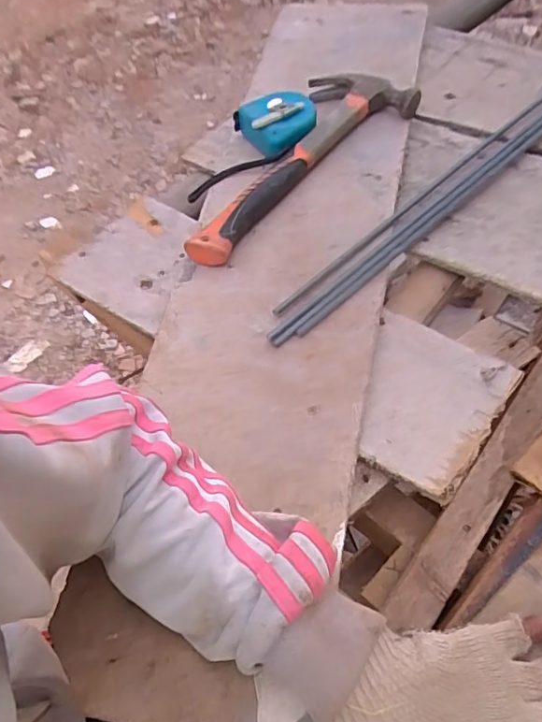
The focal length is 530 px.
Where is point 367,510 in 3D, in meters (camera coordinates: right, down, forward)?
(0.083, 0.129, 0.443)

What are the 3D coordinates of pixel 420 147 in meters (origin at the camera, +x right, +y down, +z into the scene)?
(0.173, -0.244, 0.647)

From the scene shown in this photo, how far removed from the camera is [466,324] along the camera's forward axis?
526 mm

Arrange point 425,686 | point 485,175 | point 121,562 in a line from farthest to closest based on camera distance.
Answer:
point 485,175, point 121,562, point 425,686

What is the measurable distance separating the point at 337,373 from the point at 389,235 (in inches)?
6.79

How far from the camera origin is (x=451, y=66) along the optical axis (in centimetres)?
74.8

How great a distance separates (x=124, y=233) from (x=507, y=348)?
0.420 m

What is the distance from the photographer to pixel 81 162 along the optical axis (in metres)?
2.224

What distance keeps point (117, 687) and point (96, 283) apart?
0.392 meters

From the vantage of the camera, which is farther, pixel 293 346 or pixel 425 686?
pixel 293 346

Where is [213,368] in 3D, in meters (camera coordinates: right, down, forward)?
(-0.052, 0.008, 0.486)

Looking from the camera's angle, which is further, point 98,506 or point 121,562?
point 121,562

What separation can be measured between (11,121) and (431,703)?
2712mm

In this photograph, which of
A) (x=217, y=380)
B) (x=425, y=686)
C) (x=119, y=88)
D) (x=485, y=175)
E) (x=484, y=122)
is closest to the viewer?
(x=425, y=686)

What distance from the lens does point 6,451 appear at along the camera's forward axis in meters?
0.203

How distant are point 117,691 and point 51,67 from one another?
2.666 metres

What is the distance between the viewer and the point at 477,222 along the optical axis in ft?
1.866

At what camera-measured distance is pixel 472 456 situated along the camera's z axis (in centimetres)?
42.0

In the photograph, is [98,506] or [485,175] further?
[485,175]

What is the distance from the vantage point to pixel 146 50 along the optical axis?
2392mm

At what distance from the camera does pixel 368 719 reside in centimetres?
27.2

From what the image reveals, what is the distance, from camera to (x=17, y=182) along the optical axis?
7.155 feet

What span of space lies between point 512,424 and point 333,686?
0.852 feet
